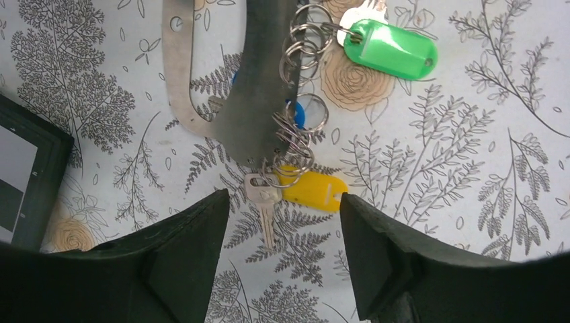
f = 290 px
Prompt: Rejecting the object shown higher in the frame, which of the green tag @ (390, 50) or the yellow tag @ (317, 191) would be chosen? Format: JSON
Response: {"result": "the yellow tag"}

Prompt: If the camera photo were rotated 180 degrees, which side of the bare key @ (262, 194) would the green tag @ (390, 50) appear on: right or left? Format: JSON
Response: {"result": "left"}

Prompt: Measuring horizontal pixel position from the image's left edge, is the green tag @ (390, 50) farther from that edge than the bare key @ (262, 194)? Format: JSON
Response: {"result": "yes"}

